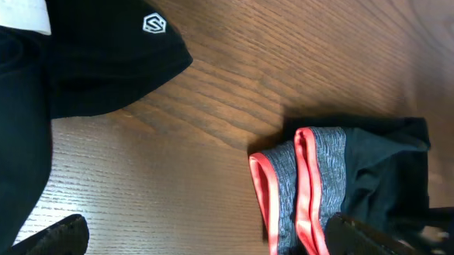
With depth held fixed, what translation aligns the gripper with the small white logo at 154,22 (meters)? Reply in plain English. Answer: I'd say 0.040 m to the left and 0.067 m up.
TCP to the black cloth at 77,72, side/vertical/depth components (meters)? Reply in plain English. Answer: To get to the black cloth at 77,72: 0.087 m to the left, 0.037 m up and 0.099 m forward.
Tell me the along-axis distance from the gripper's tips to the small white logo at 154,22. Use meters. Reply in plain English. Answer: Still 0.141 m.
